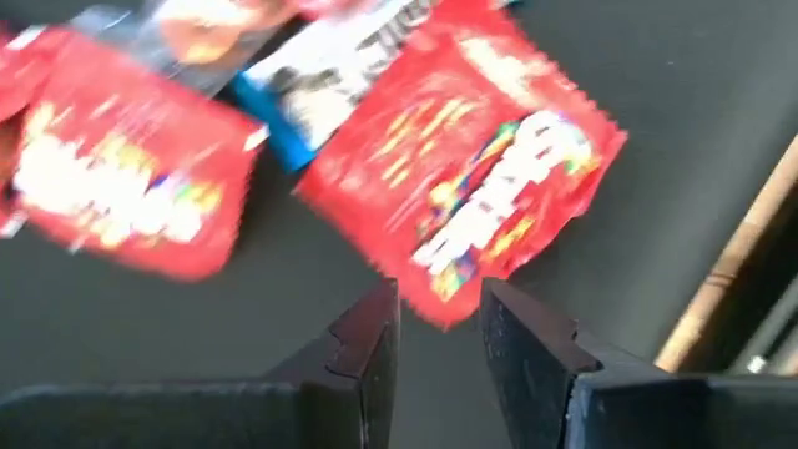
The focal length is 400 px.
Give the along-axis distance from the fingertip plane to the red candy packet at (455, 173). Report lengths in cm. Round it. Spell it out. Two centimetres
To aim at the red candy packet at (455, 173), must I shift up or down in what my camera sees? Up
